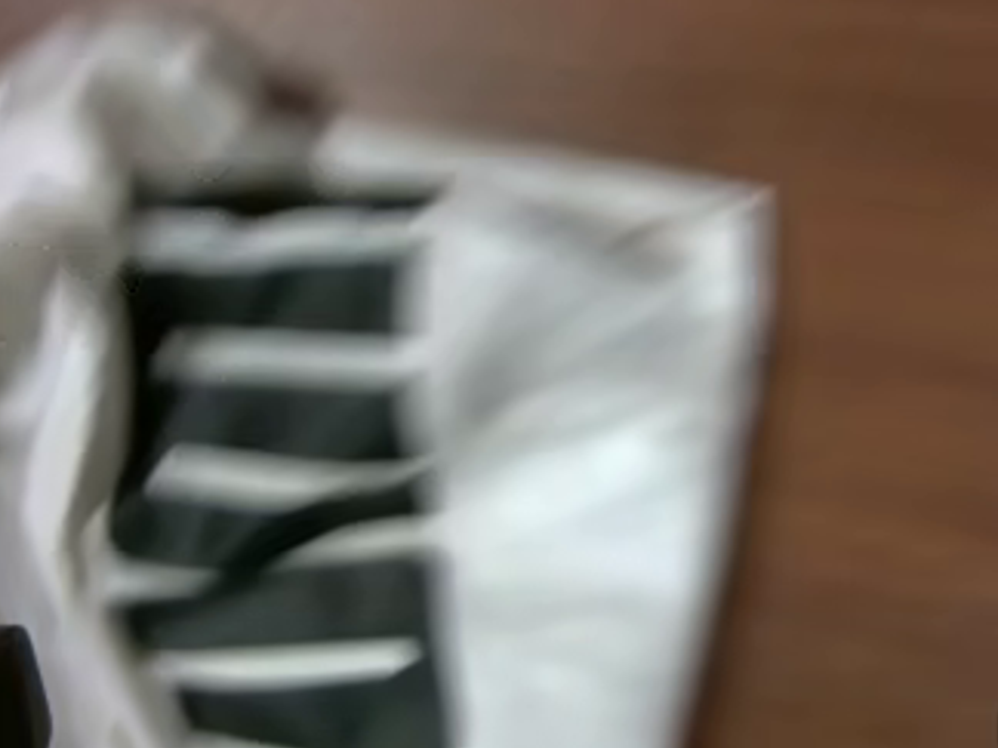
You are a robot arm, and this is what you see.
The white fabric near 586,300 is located 7 inches from the end effector's fingertips.
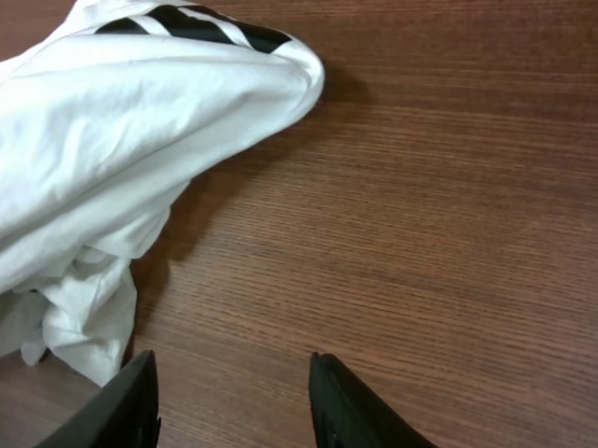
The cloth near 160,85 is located 6 inches from the end effector's fingertips.
